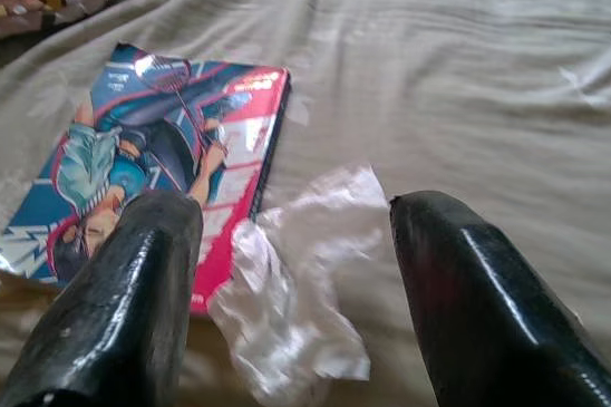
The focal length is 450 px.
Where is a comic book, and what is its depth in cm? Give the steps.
Position in the image: (163, 123)
Edges: (53, 151), (259, 201)
Apparent size = √((259 - 53)² + (201 - 151)²) = 212 px
Actual size ≈ 15.9 cm
Distance from the camera = focal length · actual size / apparent size = 450 · 15.9 / 212 = 33.8 cm
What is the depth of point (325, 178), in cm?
33.2
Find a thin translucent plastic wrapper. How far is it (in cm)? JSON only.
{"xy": [292, 341], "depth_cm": 27.1}
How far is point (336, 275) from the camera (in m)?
0.292
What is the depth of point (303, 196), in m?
0.321
